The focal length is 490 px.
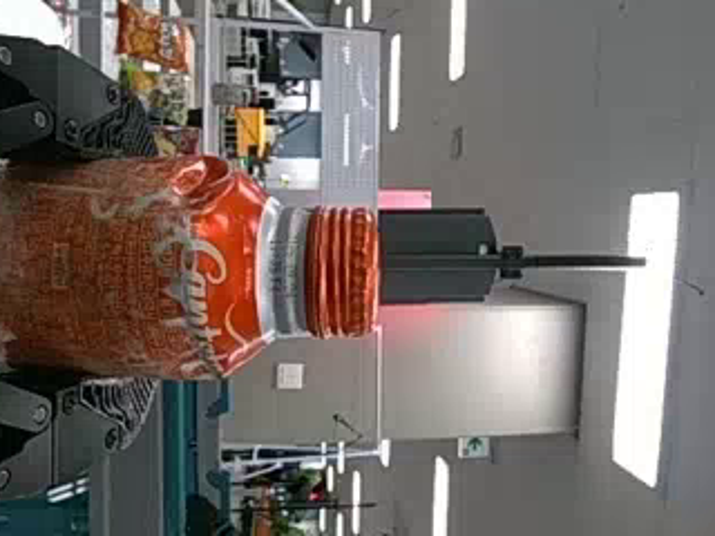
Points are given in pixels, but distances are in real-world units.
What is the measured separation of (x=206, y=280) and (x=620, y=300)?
8.515 ft

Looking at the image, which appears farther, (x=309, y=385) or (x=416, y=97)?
(x=416, y=97)

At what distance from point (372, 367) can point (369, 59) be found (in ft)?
4.77

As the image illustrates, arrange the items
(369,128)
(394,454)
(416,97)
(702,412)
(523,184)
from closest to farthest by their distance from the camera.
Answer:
1. (369,128)
2. (702,412)
3. (523,184)
4. (416,97)
5. (394,454)

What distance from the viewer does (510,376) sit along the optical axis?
2.57 meters

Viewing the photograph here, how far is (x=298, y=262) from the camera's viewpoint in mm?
136

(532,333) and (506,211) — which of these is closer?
(532,333)

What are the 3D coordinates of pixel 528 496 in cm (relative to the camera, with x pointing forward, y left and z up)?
(314.4, -108.8, -146.7)

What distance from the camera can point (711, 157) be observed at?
74.51 inches

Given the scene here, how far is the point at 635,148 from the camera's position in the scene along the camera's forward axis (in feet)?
7.52

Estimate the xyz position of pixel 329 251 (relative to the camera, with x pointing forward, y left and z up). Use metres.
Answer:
(0.136, 0.008, 0.005)

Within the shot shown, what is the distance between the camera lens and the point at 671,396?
2031 millimetres

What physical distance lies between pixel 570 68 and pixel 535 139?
477 mm

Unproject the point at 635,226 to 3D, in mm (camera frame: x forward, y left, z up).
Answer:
(2213, -1238, 186)

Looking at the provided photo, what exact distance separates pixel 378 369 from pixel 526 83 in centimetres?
224.7

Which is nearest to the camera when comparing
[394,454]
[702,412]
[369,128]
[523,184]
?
[369,128]

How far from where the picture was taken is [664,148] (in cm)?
212.4

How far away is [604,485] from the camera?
2.44 meters

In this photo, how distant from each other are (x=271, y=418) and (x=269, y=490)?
5575 millimetres

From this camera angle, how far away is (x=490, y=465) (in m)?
3.71

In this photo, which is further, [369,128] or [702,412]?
[702,412]

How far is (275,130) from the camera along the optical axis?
8.46 m
